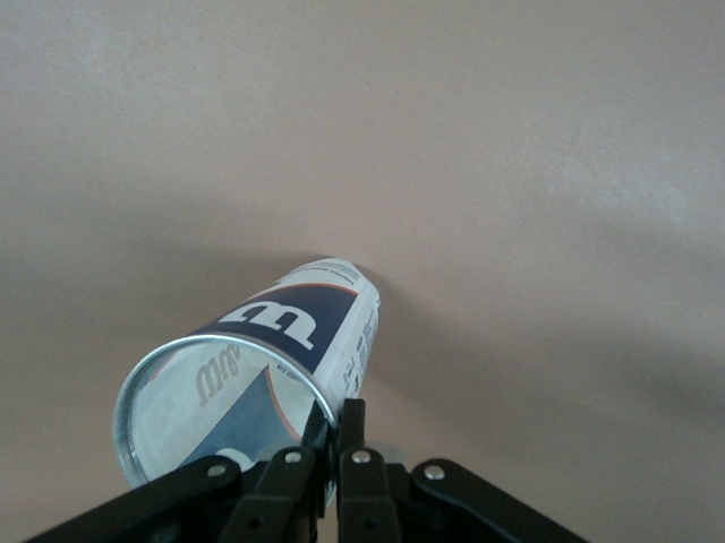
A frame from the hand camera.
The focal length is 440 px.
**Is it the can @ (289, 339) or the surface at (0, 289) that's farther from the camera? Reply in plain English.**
Between the can @ (289, 339) and the surface at (0, 289), the greater distance from the camera belongs to the surface at (0, 289).

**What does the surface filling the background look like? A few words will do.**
Plain, smooth, beige-grey surface

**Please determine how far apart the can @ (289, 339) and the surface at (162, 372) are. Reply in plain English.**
The surface at (162, 372) lies at a distance from the can @ (289, 339) of about 5.8 centimeters.

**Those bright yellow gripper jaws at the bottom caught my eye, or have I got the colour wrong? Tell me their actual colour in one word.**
Black

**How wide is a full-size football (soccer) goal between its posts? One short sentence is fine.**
A full-size football goal is 7.32 metres wide between its posts.

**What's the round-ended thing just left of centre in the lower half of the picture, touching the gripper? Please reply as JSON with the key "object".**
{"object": "can"}

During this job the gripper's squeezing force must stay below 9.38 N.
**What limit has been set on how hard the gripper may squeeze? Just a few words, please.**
Below 9.38 N

